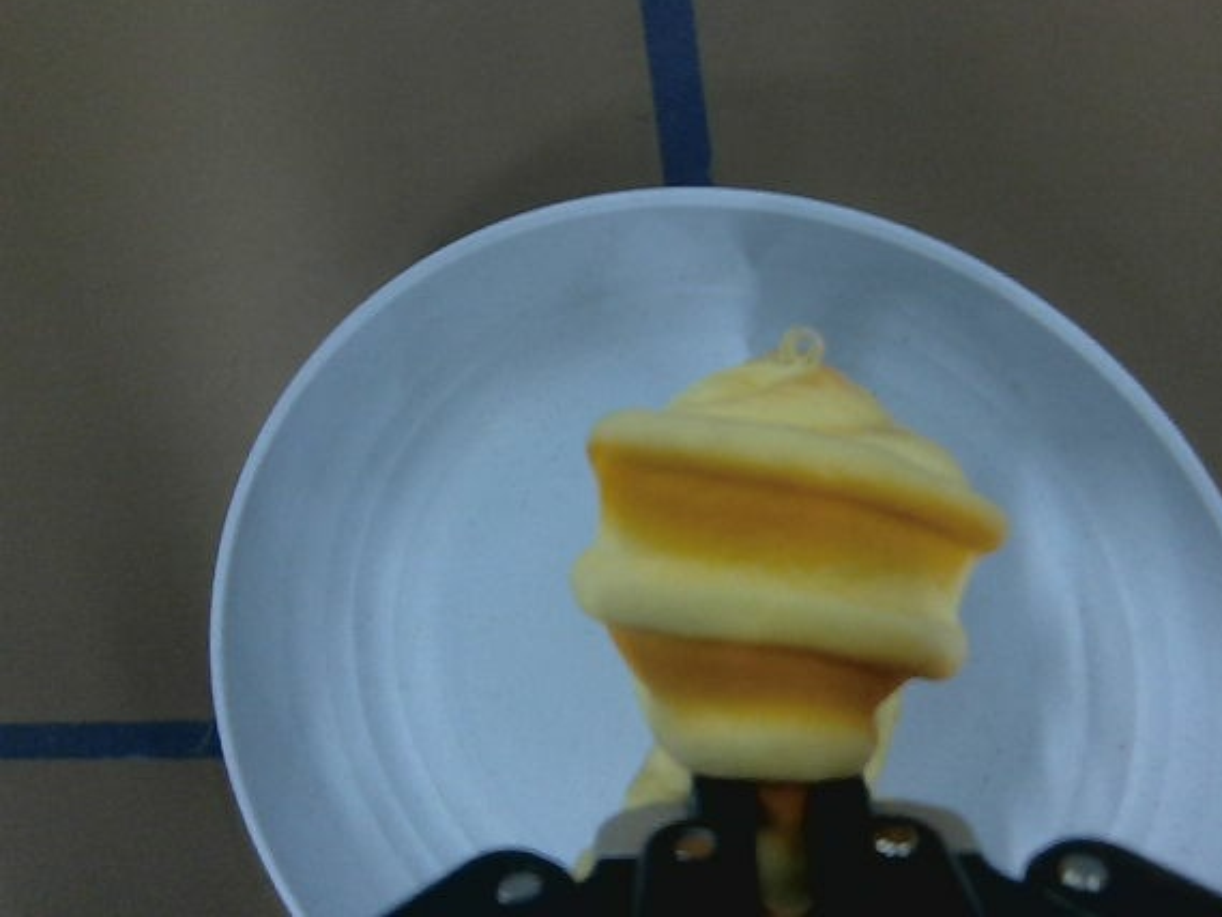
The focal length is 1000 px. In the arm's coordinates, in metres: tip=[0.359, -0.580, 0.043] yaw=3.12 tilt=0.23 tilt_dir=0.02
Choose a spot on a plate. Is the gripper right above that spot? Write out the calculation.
Plate: pixel (422, 703)
Where the gripper would land: (802, 653)
Gap right in the image ~ -0.084 m
Gap up in the image ~ -0.015 m
Image right, in the arm's axes = (cos(yaw), sin(yaw)) = (cos(3.12), sin(3.12)) = (-1.000, 0.022)
Image up, in the arm's axes = (-sin(yaw), cos(yaw)) = (-0.022, -1.000)
Move = gap right * image right + gap up * image up = -0.084 * (-1.000, 0.022) + (-0.015) * (-0.022, -1.000) = (0.084, 0.013) m
Target = tip + move = (0.359, -0.580) + (0.084, 0.013) = (0.443, -0.567) m
Length of the move = sqrt(0.084**2 + 0.013**2) = 0.085 m
Lined up (within 0.02 m)? 0.085 >= 0.02, so no
